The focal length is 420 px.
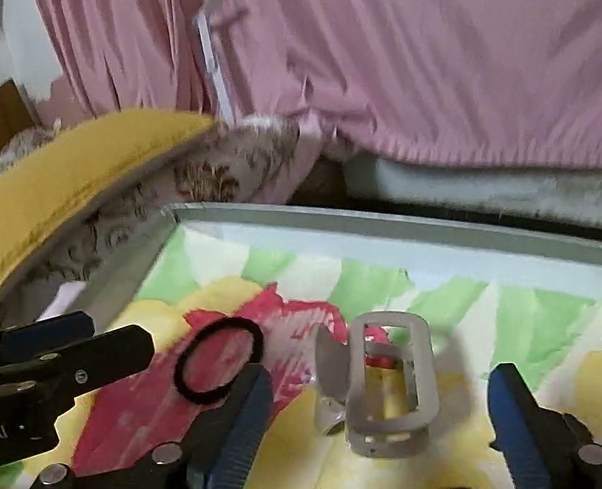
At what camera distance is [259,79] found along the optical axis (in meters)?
1.222

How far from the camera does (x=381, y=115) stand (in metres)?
1.111

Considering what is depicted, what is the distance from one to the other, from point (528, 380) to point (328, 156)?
3.342 feet

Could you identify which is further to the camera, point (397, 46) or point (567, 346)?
point (397, 46)

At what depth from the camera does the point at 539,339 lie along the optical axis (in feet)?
0.567

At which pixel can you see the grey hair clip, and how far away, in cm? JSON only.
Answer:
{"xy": [390, 392], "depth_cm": 17.0}

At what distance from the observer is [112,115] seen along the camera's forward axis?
2.563ft

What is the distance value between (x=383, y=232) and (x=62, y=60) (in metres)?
2.001

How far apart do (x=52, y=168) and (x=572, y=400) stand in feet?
2.418

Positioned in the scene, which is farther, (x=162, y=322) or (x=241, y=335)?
(x=162, y=322)

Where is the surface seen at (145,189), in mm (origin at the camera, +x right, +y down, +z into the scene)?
(-277, -97, 691)

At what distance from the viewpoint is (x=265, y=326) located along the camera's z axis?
226 millimetres

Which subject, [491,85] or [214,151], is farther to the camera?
[491,85]

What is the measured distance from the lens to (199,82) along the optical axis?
1286 millimetres

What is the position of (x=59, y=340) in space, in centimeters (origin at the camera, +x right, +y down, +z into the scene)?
(-12.0, 4.4, 17.4)

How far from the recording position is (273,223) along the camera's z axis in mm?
273

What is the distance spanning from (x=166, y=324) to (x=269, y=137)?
0.707 meters

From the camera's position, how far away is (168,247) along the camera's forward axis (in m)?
0.299
